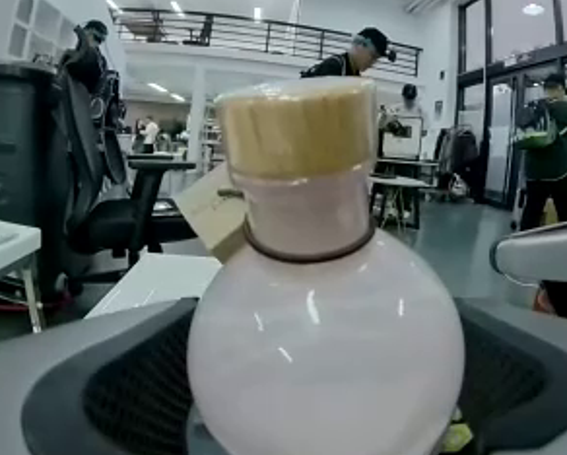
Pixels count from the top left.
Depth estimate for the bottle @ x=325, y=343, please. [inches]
around 2.7in
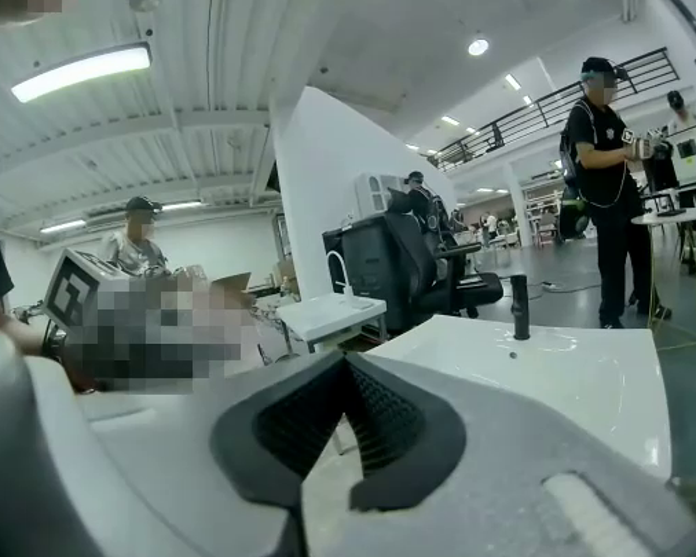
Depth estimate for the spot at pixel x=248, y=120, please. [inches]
around 68.6in
